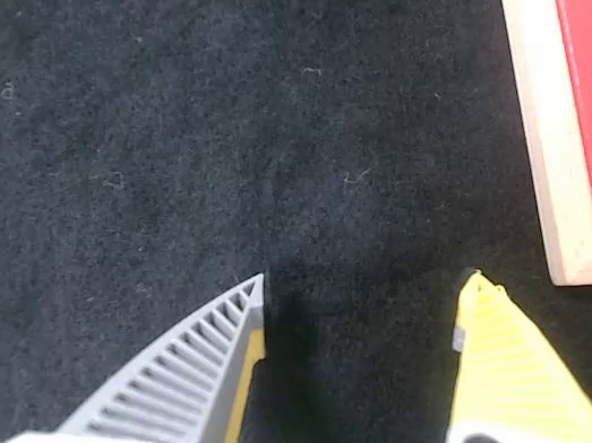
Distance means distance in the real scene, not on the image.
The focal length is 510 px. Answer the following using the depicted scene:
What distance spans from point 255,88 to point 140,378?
0.084 m

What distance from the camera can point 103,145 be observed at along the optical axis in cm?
14.4

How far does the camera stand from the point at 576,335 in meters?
0.131

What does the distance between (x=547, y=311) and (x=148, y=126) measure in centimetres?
11.7

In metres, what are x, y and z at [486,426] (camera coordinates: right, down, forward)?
(0.029, 0.031, 0.080)

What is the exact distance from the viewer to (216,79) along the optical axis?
14.4cm

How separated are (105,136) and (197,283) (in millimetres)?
49

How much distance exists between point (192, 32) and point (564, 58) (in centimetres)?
9.9

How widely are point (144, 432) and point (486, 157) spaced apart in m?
0.104

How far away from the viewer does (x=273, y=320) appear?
0.450 ft

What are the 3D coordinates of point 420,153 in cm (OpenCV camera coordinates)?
(3.3, -1.8, 13.7)

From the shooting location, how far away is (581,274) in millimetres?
126

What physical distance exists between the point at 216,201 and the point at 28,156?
56 mm

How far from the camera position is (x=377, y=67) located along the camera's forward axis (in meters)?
0.140

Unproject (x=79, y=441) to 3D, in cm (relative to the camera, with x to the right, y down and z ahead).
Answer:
(-3.1, 3.1, 7.5)

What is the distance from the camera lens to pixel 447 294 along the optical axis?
134 millimetres

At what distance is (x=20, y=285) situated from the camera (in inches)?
5.63

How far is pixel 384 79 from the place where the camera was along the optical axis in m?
0.140
